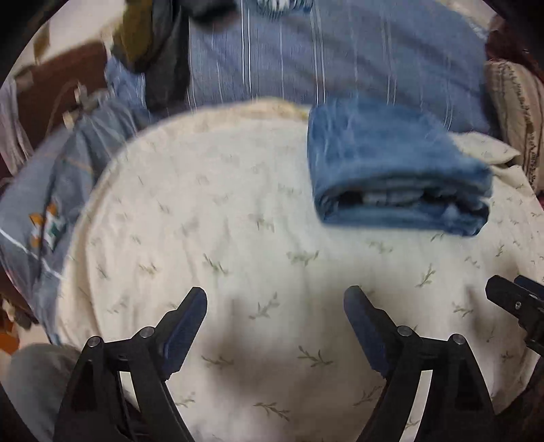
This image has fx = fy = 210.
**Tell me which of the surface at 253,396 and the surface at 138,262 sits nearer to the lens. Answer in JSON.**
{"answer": "surface at 253,396"}

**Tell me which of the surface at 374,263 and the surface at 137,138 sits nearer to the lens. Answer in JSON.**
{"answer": "surface at 374,263"}

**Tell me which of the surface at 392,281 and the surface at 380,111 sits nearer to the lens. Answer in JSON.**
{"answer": "surface at 392,281"}

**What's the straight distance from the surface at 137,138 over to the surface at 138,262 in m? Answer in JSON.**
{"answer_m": 0.324}

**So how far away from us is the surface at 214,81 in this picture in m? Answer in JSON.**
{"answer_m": 0.369}

